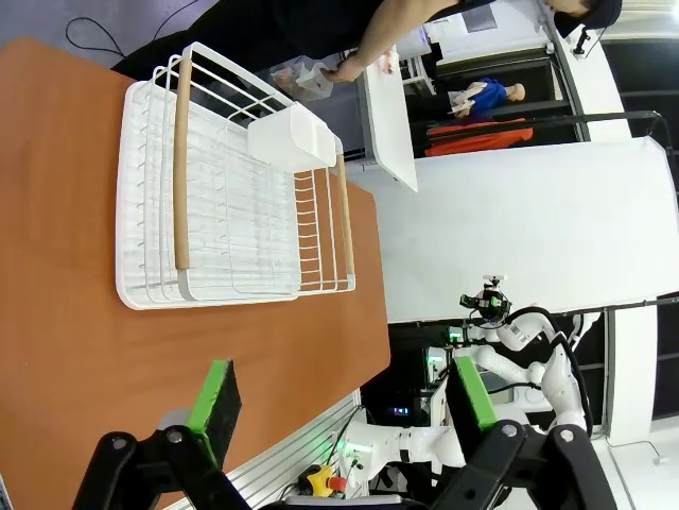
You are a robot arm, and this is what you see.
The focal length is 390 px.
Q: distance between the rack at (228, 191) and the table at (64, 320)? Reply in plain English.

The estimated distance from the table to the rack is 35.5 centimetres.

Tell me how wide the white cup holder is. Reply in plain English.

The physical width of the white cup holder comes out to 16.2 centimetres.

